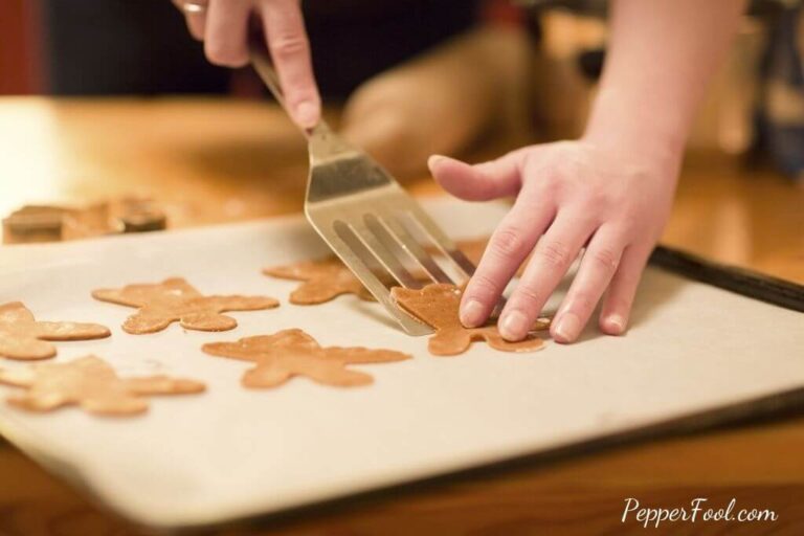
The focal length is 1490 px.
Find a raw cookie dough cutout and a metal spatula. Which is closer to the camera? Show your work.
Raw cookie dough cutout: at (299, 360), depth ≈ 65.2 cm
Metal spatula: at (370, 217), depth ≈ 75.9 cm
Compare the depths: 65.2 < 75.9
Answer: raw cookie dough cutout
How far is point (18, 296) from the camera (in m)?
0.74
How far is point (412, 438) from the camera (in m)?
0.58
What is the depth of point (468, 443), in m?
0.58
